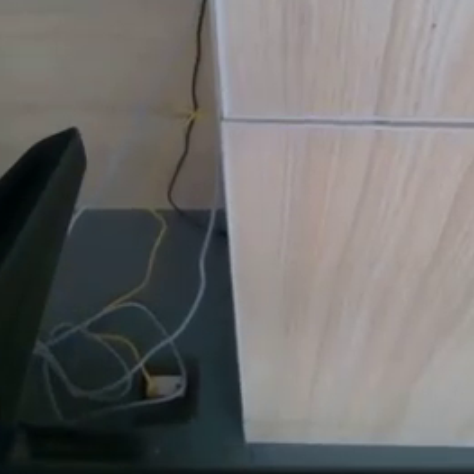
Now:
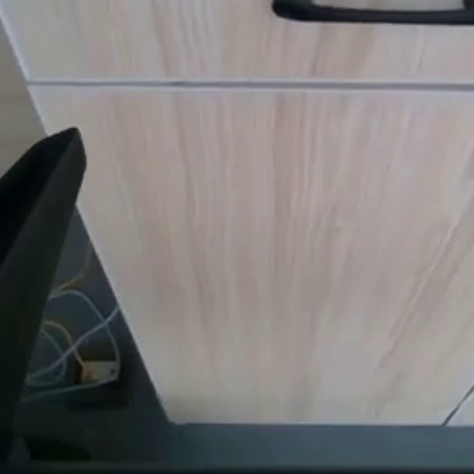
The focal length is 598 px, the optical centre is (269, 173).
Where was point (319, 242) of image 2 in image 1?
[463, 275]
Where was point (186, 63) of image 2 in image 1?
[400, 103]
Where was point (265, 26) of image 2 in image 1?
out of view
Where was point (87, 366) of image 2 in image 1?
[152, 381]
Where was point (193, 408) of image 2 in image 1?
[276, 428]
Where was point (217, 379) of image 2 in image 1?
[311, 402]
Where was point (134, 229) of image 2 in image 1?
[274, 260]
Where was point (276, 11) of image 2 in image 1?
out of view
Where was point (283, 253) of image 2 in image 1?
[422, 284]
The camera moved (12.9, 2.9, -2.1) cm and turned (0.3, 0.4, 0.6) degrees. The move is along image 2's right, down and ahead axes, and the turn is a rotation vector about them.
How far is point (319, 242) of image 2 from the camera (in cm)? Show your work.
Same point in image 1: (463, 275)
Lens distortion: small
Corrected for the turn = (463, 275) rotated by (-0.3, -0.4, -0.6) degrees = (460, 276)
Shift in x = 460 - 319 = 141 px
Pixels from centre = 460 - 269 = 191 px
Depth = (focal length · move right - pixels from centre · move ahead) / shift = (598 · 12.9 - 191 · (-2.1)) / 141 = (7714.2 - (-401.1)) / 141 = 8115.3 / 141 = 57.6 cm
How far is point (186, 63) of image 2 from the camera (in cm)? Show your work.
Same point in image 1: (400, 103)
Lens distortion: small
Corrected for the turn = (400, 103) rotated by (-0.3, -0.4, -0.6) degrees = (395, 105)
Shift in x = 395 - 186 = 209 px
Pixels from centre = 395 - 269 = 126 px
Depth = (focal length · move right - pixels from centre · move ahead) / shift = (598 · 12.9 - 126 · (-2.1)) / 209 = (7714.2 - (-264.6)) / 209 = 7978.8 / 209 = 38.2 cm
